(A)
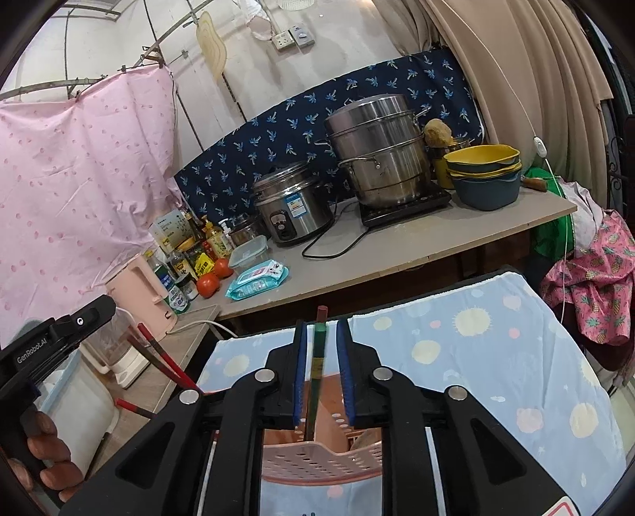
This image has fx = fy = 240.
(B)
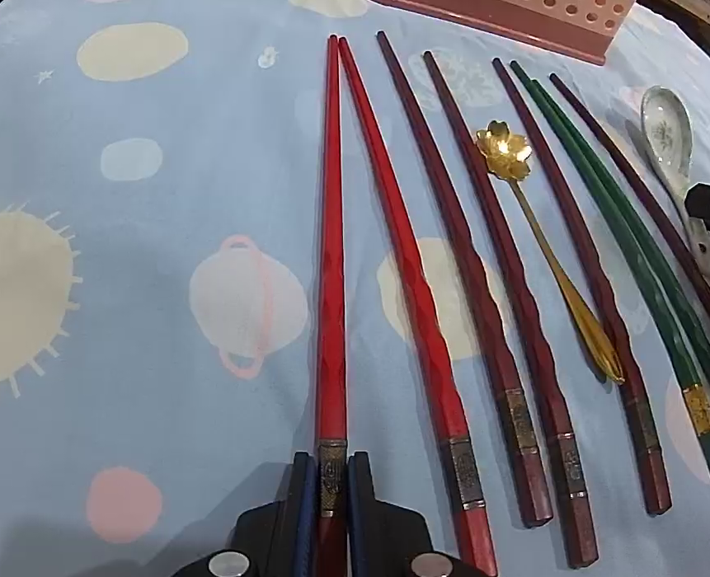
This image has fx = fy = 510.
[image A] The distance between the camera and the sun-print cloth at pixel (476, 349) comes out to 0.288 meters.
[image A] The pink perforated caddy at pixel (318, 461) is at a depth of 0.167 meters.
